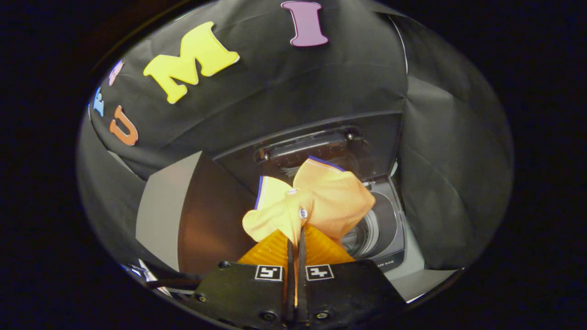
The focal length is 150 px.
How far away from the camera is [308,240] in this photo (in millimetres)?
106

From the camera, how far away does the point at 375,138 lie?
0.773ft

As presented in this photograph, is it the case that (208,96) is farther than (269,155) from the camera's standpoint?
Yes

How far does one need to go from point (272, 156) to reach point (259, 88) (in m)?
0.42

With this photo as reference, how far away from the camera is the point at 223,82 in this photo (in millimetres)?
408

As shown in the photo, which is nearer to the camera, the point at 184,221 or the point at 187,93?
the point at 184,221

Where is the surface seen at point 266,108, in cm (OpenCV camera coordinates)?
(-13.7, -29.2, 58.5)

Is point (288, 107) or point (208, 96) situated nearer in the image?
point (208, 96)

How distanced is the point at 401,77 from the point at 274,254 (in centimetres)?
68.4

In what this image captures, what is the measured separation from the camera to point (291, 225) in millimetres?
123

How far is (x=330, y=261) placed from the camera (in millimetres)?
76

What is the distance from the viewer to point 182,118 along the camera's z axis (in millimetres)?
483

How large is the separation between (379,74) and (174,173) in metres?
0.78

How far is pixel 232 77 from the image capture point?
0.40 meters

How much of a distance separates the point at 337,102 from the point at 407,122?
0.34 m

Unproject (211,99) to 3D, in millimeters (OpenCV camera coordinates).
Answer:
(-346, -311, 458)

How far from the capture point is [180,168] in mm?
273

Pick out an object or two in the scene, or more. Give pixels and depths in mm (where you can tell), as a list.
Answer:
- washing machine (390, 229): 275 mm
- orange garment (316, 197)
- small square marker (269, 272): 57 mm
